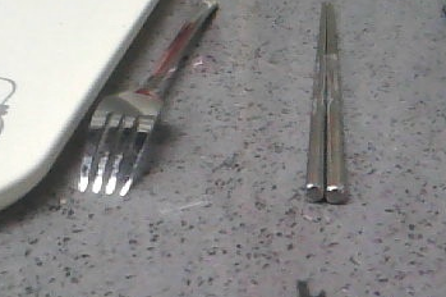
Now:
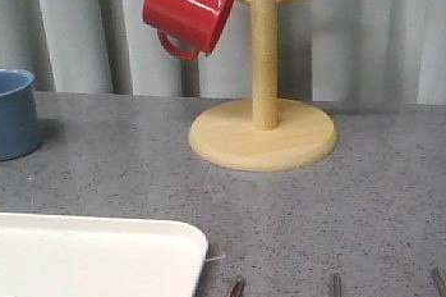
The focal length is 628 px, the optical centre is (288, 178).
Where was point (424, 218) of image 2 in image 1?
out of view
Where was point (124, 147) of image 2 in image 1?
out of view
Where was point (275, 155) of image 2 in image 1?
out of view
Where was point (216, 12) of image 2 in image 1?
out of view
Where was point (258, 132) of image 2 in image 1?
out of view
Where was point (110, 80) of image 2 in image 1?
out of view
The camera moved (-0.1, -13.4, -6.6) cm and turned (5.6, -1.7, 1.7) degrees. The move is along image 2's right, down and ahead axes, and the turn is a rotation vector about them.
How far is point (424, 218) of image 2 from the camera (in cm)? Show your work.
Same point in image 1: out of view, so can't triangulate
Depth by eye ≈ 50.9 cm
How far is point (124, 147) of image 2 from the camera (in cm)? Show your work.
Same point in image 1: out of view, so can't triangulate
Depth by eye ≈ 61.0 cm
